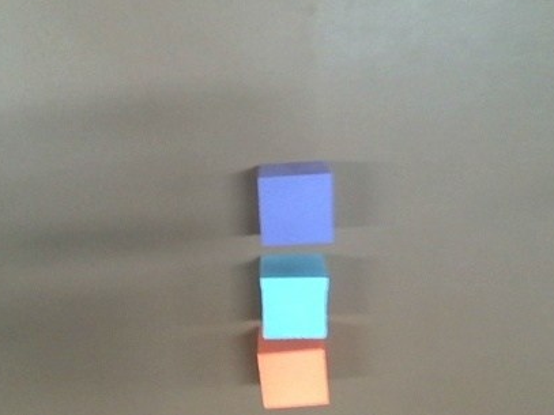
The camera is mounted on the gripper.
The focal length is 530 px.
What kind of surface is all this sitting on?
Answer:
It's a plain, smooth, grey-brown surface.
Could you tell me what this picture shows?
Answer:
Three coloured blocks, one purple-blue, one light blue and one orange, are lined up on a plain grey-brown surface.
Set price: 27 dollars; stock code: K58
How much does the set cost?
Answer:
27 dollars
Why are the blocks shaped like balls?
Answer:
They aren't; they're cube-shaped.
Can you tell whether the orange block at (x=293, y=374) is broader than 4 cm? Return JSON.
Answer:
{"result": true}
